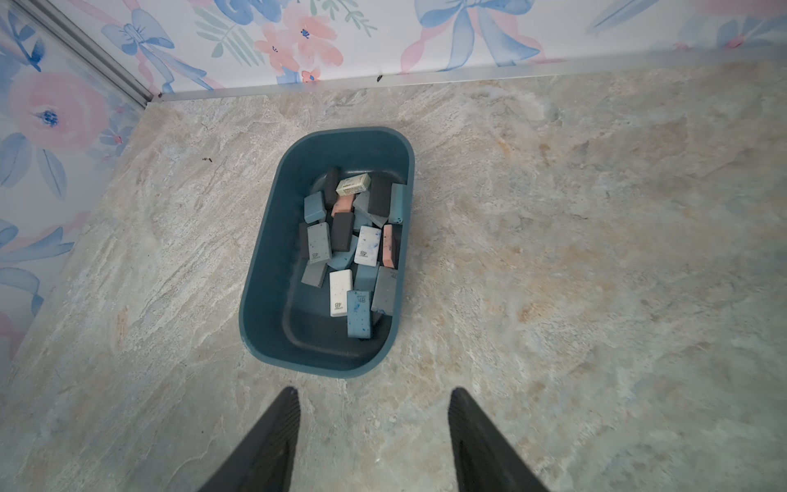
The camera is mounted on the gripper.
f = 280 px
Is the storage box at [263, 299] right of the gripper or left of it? Left!
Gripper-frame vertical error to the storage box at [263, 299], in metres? Shift 0.096m down.
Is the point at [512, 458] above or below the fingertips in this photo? In the photo, the point at [512, 458] is below the fingertips.
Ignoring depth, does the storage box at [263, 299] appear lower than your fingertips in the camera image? No.
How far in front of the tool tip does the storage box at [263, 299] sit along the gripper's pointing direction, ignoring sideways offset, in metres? About 0.184m, forward only.
